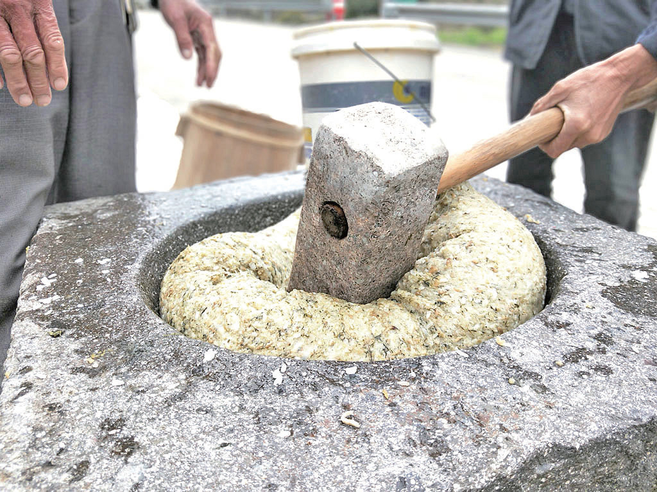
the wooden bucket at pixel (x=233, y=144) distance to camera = 194 centimetres.
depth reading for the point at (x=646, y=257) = 116 centimetres.
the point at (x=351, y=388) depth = 96 centimetres.
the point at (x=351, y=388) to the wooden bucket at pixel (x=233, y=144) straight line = 108 centimetres.
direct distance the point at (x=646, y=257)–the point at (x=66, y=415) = 76 centimetres.
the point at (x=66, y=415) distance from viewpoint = 92 centimetres.
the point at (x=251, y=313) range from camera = 105 centimetres.
